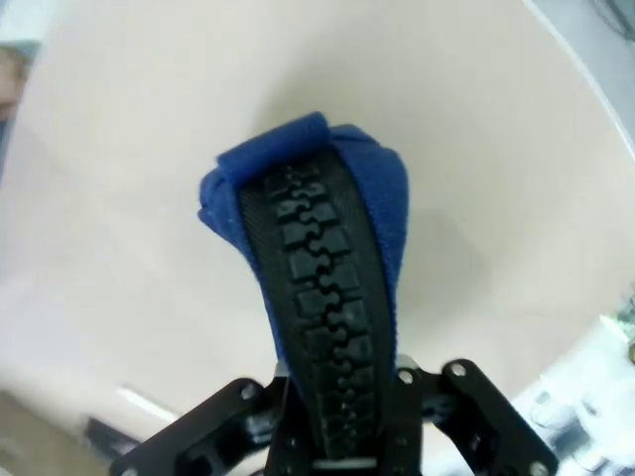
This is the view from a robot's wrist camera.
For this image, determine the depth of the spot at pixel (35,408). I need it in centimetres.
About 36.7 centimeters.
Determine whether the spot at pixel (594,226) is positioned farther from the camera than the spot at pixel (47,384). (yes/no)
No.
Which is at less depth: the spot at pixel (541,72) or the spot at pixel (191,289)?
The spot at pixel (541,72).
Is the camera more than 40 centimeters away from the spot at pixel (482,153)? (yes/no)
No.
Camera distance of the spot at pixel (11,197)? I need it in centimetres.
About 23.9 centimeters.
